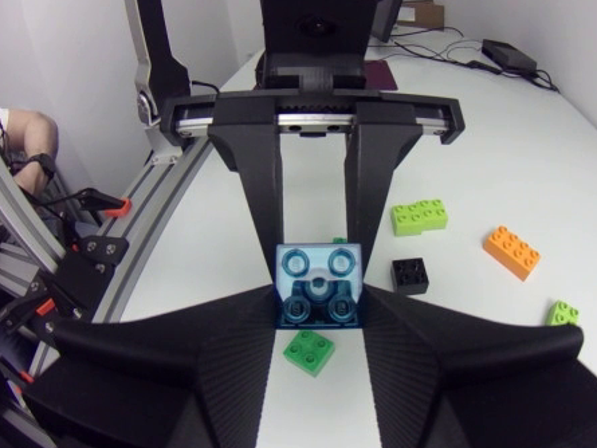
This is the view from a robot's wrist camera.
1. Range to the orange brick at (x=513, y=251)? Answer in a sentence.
It's 26.6 cm away.
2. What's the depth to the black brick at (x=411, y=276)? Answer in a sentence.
The depth is 27.2 cm.
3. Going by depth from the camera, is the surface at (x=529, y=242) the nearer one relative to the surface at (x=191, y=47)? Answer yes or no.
Yes
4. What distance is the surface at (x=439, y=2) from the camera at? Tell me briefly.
Looks like 162.0 cm.
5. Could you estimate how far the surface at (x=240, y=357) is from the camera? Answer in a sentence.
The surface at (x=240, y=357) sits about 6.4 cm away.
